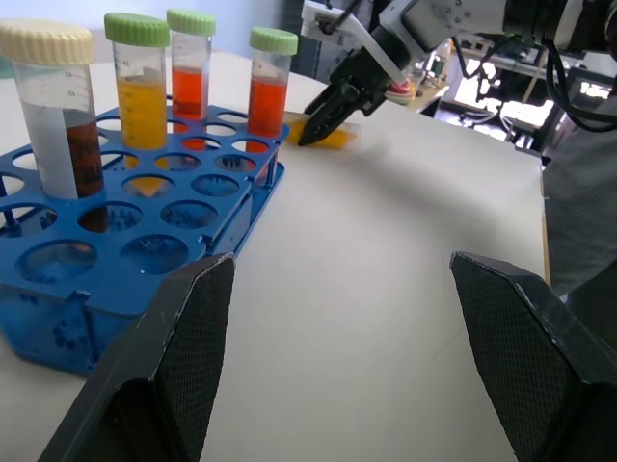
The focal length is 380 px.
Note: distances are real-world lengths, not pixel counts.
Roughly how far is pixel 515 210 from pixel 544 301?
36.7 cm

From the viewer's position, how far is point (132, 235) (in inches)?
6.90

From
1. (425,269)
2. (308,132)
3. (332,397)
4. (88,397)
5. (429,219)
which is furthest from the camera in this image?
(308,132)

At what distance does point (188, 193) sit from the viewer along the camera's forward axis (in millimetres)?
213

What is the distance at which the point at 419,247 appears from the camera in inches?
11.56

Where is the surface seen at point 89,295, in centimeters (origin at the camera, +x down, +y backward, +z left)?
(2.4, -14.3, 8.3)

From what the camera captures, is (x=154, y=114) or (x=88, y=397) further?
(x=154, y=114)

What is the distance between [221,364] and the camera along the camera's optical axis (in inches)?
3.50

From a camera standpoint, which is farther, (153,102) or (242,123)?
(242,123)

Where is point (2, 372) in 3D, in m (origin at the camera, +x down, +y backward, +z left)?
(0.059, -0.157, 0.128)

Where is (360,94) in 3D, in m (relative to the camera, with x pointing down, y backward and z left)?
(-0.135, -0.371, -0.050)

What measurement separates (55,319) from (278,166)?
23.5cm

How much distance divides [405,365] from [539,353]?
14.1 centimetres

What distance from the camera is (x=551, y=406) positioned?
6.1 centimetres

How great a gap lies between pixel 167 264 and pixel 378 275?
13.6 centimetres

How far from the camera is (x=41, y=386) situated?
15.5 cm

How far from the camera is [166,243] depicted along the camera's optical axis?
18.4 centimetres

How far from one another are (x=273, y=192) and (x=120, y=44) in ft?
0.491

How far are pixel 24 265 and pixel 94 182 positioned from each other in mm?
55

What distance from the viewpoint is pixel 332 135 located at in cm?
41.8

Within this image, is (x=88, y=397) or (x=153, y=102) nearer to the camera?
(x=88, y=397)

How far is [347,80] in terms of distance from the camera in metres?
0.369

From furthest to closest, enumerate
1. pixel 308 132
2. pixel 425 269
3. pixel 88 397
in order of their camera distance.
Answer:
pixel 308 132 → pixel 425 269 → pixel 88 397
